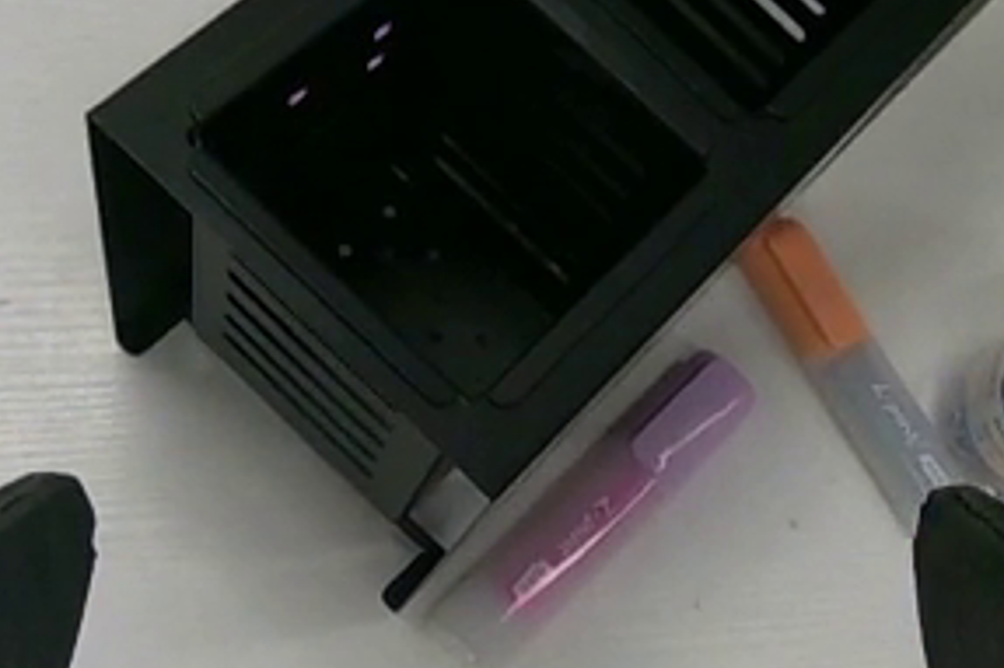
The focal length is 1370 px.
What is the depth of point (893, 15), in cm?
30.9
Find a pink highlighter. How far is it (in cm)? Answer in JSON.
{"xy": [694, 407], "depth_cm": 39.2}
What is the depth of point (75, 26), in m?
0.40
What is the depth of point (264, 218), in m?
0.26
